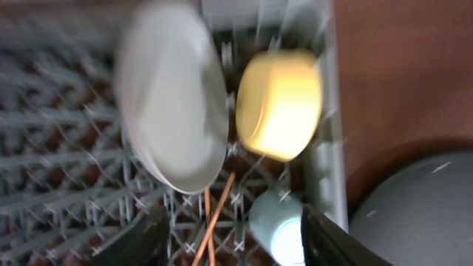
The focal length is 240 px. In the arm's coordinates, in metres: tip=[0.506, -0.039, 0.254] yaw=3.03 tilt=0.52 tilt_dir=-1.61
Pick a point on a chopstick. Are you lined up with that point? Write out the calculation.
Chopstick: pixel (222, 199)
Going straight down, the gripper lands at: (243, 168)
Error right in the image ~ -0.028 m
Error up in the image ~ -0.043 m
Image right, in the arm's axes = (cos(yaw), sin(yaw)) = (cos(3.03), sin(3.03)) = (-0.994, 0.111)
Image up, in the arm's axes = (-sin(yaw), cos(yaw)) = (-0.111, -0.994)
Move = error right * image right + error up * image up = -0.028 * (-0.994, 0.111) + (-0.043) * (-0.111, -0.994) = (0.033, 0.040) m
Goal = tip + move = (0.506, -0.039) + (0.033, 0.040) = (0.539, 0.001) m
Length of the move = sqrt(0.033**2 + 0.040**2) = 0.052 m
Lined up (within 0.02 m)? 0.052 >= 0.02, so no
